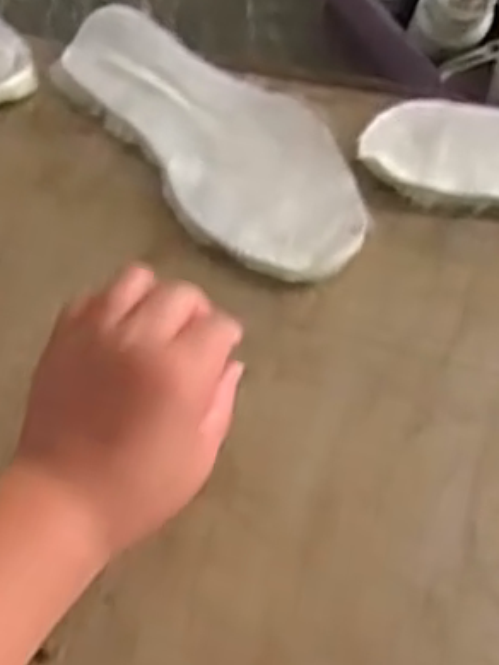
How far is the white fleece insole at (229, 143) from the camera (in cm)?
63.2
